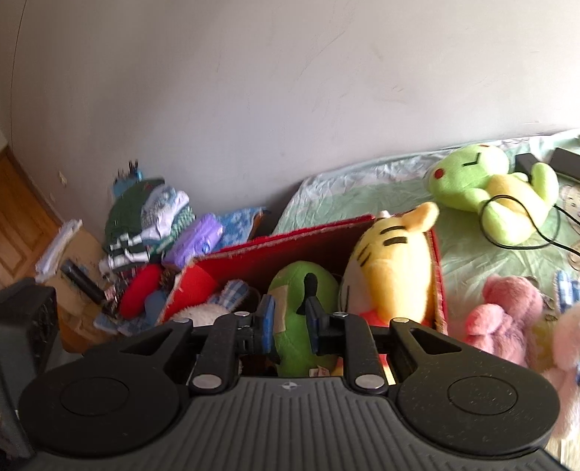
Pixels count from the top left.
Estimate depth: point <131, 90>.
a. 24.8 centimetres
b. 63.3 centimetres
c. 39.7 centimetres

b

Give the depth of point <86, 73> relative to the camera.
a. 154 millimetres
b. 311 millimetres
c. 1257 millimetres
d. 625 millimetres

d

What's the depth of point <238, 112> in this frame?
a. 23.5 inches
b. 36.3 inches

a

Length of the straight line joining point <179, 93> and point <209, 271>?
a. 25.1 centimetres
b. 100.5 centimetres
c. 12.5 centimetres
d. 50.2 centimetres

d

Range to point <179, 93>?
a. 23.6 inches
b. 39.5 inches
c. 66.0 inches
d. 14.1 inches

a

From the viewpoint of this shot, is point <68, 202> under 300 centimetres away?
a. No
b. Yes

b

